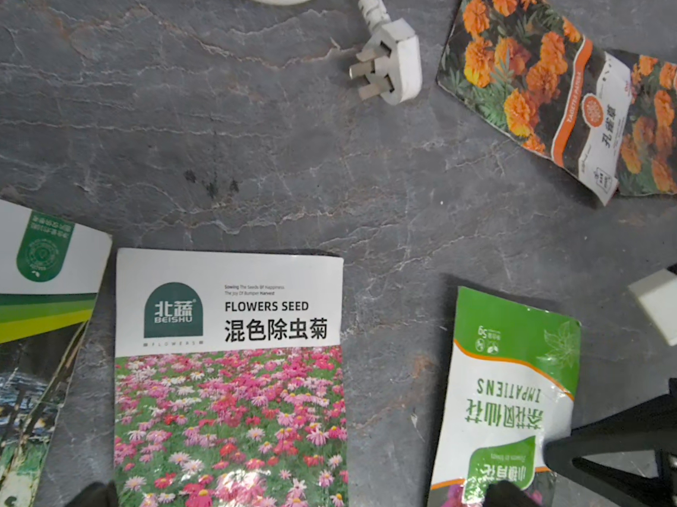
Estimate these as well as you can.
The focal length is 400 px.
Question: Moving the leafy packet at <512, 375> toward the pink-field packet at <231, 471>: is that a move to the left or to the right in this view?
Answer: left

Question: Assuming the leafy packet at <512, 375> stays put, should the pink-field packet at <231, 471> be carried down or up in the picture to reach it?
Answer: up

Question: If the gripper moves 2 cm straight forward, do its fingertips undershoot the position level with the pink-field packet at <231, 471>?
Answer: yes

